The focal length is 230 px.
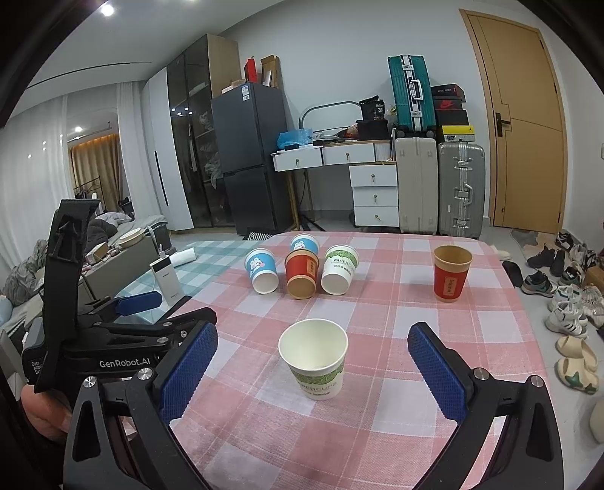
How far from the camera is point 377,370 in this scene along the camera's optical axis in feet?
0.892

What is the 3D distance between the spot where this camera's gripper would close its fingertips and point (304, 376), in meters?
0.117

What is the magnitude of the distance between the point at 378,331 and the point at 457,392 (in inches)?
11.26

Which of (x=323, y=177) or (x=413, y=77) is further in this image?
(x=323, y=177)

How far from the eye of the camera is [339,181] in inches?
84.75

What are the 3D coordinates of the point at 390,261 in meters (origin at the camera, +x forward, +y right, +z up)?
(0.522, 0.184, -0.002)

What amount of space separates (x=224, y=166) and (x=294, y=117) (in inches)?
33.33

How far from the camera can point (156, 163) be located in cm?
239.4

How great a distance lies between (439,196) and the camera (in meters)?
1.421

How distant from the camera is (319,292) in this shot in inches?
17.84

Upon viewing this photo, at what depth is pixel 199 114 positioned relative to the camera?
6.322 ft

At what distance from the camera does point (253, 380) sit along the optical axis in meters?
0.284

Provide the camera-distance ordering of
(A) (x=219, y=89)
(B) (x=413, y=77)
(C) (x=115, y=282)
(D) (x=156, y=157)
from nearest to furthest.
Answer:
(C) (x=115, y=282), (B) (x=413, y=77), (A) (x=219, y=89), (D) (x=156, y=157)

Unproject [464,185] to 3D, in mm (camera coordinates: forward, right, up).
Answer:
(1280, 1042, 518)

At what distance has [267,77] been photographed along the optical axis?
5.909 ft

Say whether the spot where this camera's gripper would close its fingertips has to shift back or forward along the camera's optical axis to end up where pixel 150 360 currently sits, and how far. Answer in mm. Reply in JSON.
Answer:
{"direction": "back", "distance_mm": 29}

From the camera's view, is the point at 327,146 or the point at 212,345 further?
the point at 327,146

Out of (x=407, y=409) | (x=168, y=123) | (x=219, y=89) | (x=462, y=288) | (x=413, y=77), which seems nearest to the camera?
(x=407, y=409)

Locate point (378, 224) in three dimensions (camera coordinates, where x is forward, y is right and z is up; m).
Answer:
(1.747, 0.519, 0.286)

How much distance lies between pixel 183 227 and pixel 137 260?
79.79 inches

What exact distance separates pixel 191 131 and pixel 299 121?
124.8 centimetres

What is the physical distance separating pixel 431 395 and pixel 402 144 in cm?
157.4

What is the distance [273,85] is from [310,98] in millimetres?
422

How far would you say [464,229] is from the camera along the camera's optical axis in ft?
4.617

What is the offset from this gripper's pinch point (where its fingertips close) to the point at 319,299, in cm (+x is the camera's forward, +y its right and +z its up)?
(30.5, 1.4, -3.7)

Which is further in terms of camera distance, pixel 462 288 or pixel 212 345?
pixel 462 288

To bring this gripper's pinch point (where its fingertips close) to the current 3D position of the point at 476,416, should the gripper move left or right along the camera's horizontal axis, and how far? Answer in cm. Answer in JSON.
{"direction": "right", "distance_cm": 5.0}
